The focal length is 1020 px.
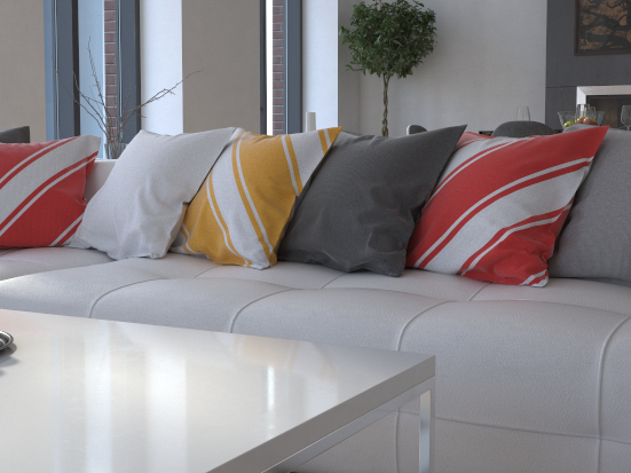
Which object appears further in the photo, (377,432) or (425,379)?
(377,432)

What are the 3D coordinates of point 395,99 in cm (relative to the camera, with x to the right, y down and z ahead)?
(70, -121, 892)

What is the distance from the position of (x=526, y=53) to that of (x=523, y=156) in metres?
5.95

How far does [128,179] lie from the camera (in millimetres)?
3214

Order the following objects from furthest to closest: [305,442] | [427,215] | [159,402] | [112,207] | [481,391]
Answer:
[112,207] > [427,215] > [481,391] > [159,402] > [305,442]

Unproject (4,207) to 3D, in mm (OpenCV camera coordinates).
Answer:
(-1033, -95, 3345)

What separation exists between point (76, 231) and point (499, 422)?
71.9 inches

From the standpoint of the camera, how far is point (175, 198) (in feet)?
10.3

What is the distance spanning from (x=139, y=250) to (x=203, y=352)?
4.91 feet

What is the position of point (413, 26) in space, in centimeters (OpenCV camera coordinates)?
(80, -170, 824)

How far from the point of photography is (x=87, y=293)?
255cm

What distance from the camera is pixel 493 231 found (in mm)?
2602

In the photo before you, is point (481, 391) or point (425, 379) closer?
point (425, 379)

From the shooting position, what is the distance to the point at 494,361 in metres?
2.02

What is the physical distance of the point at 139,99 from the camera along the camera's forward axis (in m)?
6.80

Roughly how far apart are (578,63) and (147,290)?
6.04 metres

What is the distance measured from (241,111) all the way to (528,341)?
550cm

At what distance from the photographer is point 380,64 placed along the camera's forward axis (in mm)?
8303

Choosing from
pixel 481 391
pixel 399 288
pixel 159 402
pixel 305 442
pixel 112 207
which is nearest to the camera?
pixel 305 442

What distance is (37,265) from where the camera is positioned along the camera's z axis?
304cm

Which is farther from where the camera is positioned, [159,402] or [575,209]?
[575,209]

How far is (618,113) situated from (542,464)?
20.4 ft

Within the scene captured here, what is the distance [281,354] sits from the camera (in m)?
1.67
